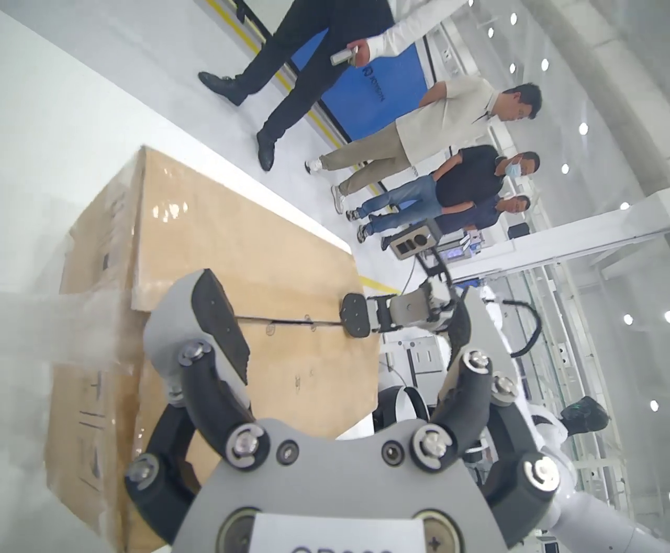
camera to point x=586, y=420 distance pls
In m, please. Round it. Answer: 1.3 m
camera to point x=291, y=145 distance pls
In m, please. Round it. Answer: 1.9 m
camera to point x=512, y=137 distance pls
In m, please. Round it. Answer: 5.0 m
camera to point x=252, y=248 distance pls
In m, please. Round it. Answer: 0.2 m
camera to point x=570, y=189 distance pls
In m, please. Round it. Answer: 4.7 m
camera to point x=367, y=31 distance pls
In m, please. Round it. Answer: 1.1 m
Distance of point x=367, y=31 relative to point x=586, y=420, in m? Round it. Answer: 2.4 m
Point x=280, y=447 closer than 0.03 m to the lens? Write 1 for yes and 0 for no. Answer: 0
